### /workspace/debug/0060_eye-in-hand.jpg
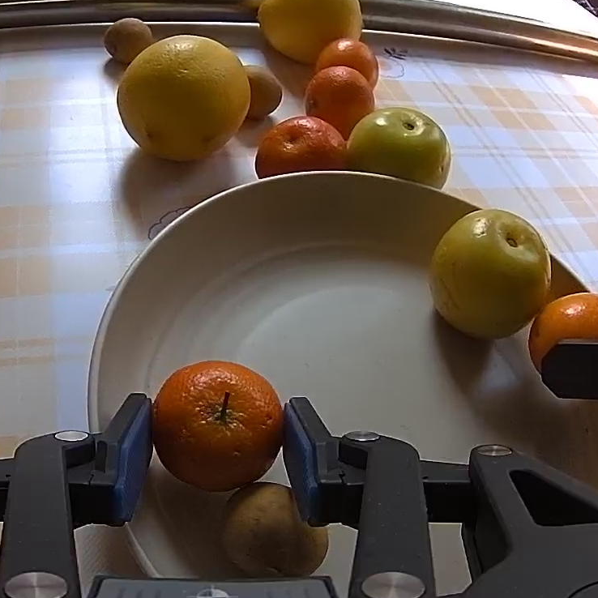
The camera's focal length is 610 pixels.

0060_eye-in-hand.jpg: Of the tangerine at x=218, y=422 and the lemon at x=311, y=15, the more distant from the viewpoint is the lemon.
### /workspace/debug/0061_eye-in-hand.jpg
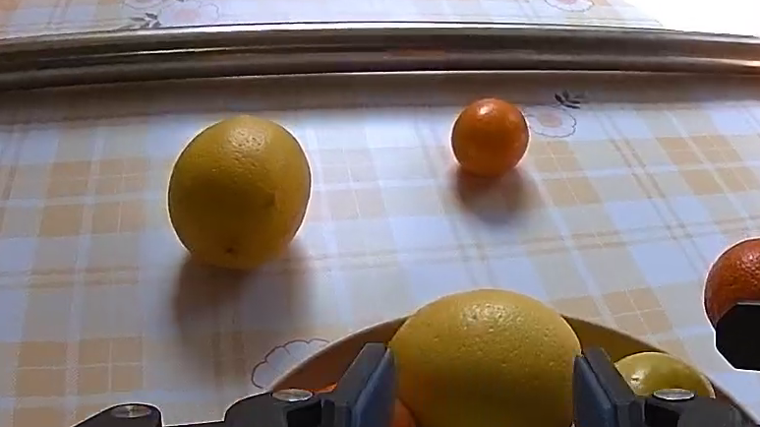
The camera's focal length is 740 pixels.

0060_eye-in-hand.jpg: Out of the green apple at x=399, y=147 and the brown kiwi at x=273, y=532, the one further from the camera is the green apple.
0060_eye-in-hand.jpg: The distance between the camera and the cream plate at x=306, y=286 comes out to 225 mm.
